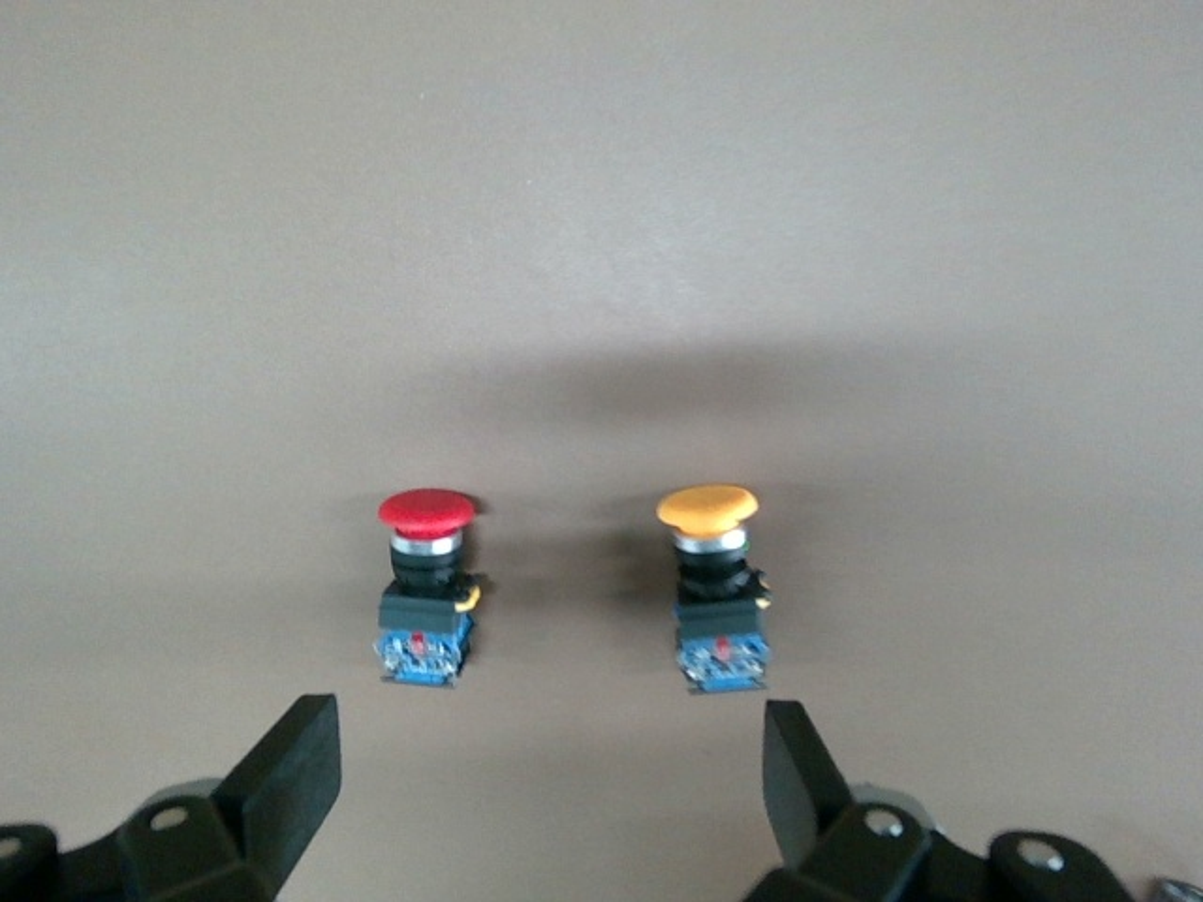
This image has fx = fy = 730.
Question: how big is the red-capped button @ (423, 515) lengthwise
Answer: My estimate is 3.7 centimeters.

